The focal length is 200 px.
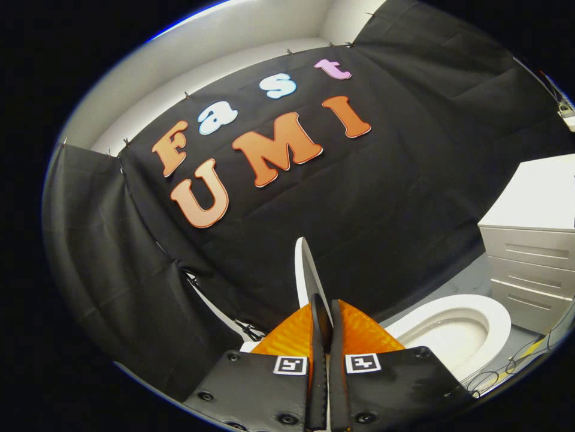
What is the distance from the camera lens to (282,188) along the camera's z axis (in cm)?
92.7

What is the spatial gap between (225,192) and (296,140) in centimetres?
45.5

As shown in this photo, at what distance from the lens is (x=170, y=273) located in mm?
918

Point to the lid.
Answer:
(304, 270)

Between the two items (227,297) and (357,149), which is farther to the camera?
(227,297)

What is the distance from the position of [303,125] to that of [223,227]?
716 millimetres

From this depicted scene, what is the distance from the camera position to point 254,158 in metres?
0.928

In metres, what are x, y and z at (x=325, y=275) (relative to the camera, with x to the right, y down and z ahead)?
(0.183, 0.341, 0.932)

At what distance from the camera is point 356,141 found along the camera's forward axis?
0.907 m

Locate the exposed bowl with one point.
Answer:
(459, 330)

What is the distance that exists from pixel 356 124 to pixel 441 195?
0.683 meters

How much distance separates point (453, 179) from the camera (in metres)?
0.853

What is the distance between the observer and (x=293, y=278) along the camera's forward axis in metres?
0.950

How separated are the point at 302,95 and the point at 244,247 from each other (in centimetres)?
99.2

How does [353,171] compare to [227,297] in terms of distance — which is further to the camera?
[227,297]

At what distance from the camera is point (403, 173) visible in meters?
0.897

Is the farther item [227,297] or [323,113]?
[227,297]

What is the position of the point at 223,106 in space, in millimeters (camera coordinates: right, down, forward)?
(-412, -726, 943)

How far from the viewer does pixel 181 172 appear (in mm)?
965
